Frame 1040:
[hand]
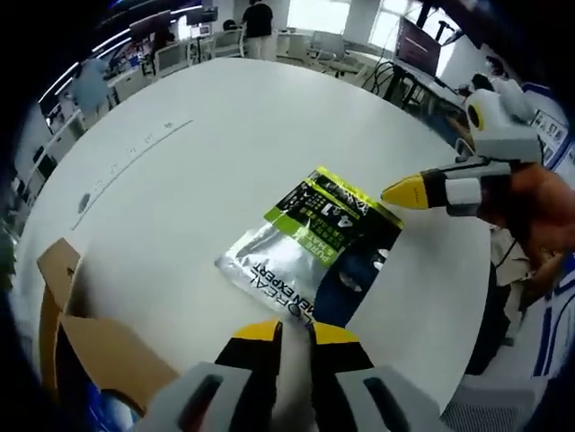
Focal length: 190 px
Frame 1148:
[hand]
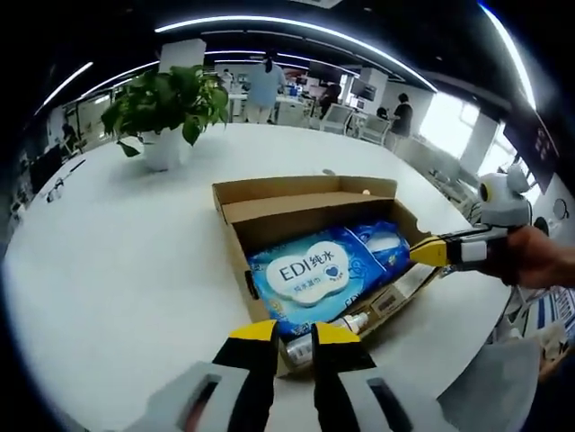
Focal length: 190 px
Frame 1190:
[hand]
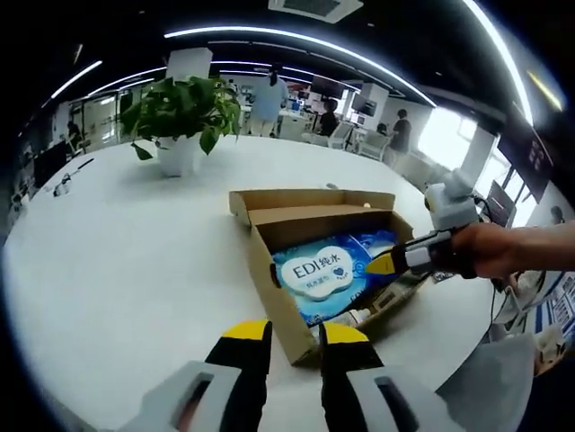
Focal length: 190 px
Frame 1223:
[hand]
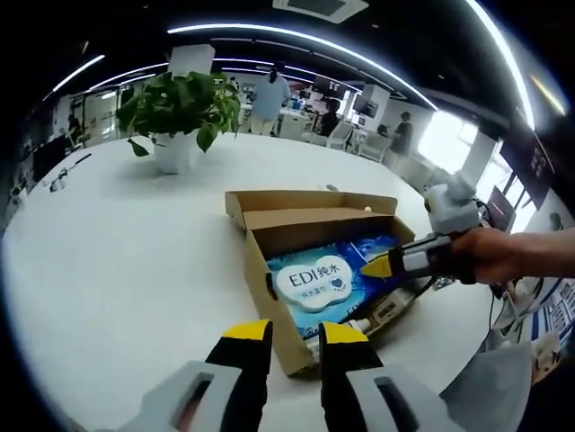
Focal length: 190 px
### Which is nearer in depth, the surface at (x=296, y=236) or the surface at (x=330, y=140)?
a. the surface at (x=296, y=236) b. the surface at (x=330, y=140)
a

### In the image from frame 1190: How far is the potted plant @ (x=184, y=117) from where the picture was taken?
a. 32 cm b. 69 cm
a

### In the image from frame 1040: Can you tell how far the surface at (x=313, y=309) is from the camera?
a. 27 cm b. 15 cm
b

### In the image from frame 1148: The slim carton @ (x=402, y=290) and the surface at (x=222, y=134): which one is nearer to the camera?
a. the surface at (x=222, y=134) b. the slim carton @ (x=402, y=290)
b

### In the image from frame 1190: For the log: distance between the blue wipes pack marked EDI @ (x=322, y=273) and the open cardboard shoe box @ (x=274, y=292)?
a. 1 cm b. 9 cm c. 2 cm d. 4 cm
b

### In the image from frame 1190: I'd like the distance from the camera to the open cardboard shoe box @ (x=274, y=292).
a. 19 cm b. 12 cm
a

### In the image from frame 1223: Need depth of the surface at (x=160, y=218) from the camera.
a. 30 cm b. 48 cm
a

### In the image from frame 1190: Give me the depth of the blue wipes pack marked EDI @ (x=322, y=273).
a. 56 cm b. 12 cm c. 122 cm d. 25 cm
d

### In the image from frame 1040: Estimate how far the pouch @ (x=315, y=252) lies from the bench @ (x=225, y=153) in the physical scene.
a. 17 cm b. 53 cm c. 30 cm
a

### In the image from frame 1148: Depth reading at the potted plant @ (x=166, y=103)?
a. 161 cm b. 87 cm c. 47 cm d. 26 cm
d

